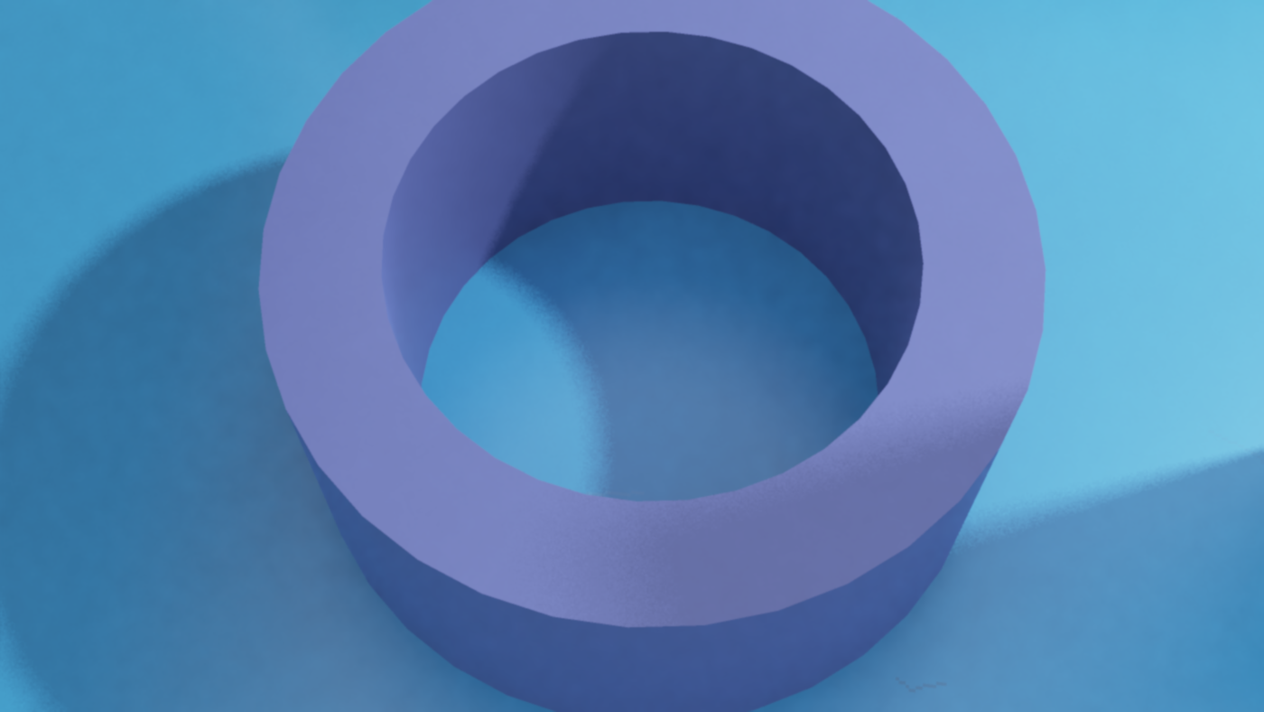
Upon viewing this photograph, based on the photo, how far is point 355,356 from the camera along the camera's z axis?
229 millimetres

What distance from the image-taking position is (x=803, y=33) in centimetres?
25.4

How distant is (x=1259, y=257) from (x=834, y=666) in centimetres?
10.7

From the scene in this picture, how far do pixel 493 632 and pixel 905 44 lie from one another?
10.6cm

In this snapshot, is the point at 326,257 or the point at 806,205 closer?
the point at 326,257

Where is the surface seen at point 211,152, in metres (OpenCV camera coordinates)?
(-0.075, -0.036, 0.302)

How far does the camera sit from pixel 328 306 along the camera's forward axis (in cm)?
23.3

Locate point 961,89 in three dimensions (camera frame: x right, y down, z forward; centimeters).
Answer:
(4.9, -3.9, 24.9)

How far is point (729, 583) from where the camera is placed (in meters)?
0.21

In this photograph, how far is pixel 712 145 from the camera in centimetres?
27.8

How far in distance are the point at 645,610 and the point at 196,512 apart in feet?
0.30

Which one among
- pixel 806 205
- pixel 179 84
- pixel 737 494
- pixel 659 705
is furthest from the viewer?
pixel 179 84

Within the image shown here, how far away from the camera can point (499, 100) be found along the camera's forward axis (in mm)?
257

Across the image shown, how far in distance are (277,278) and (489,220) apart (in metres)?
0.06

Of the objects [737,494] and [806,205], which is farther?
[806,205]

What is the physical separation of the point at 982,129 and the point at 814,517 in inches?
2.61

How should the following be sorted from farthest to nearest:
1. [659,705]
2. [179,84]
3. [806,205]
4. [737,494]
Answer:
[179,84] → [806,205] → [659,705] → [737,494]

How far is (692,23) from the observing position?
0.26 m

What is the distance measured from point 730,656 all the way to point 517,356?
76mm

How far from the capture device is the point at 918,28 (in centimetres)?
31.4

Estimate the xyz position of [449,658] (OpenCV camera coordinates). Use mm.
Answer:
(-28, 46, 256)

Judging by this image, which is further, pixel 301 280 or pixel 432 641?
pixel 432 641

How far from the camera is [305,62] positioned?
31.0 cm
